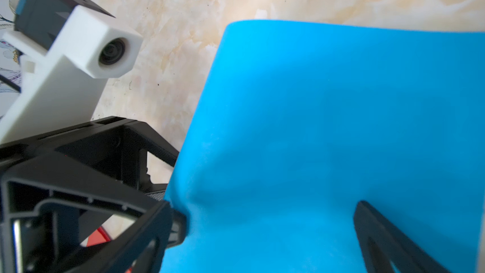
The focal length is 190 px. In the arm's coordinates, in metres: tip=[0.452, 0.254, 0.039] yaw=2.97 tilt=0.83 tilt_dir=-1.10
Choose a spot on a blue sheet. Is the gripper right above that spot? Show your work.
Blue sheet: at (338, 115)
Where the gripper would land: (277, 209)
Error right in the image: about 0.033 m
Error up in the image: about 0.047 m
Image right, in the arm's axes = (cos(yaw), sin(yaw)) = (cos(2.97), sin(2.97)) = (-0.985, 0.171)
Image up, in the arm's axes = (-sin(yaw), cos(yaw)) = (-0.171, -0.985)
Move = error right * image right + error up * image up = 0.033 * (-0.985, 0.171) + 0.047 * (-0.171, -0.985) = (-0.041, -0.041) m
Goal = tip + move = (0.452, 0.254) + (-0.041, -0.041) = (0.411, 0.213) m
Length of the move = sqrt((-0.041)^2 + (-0.041)^2) = 0.058 m
Lined up (within 0.02 m)? 0.058 >= 0.02, so no
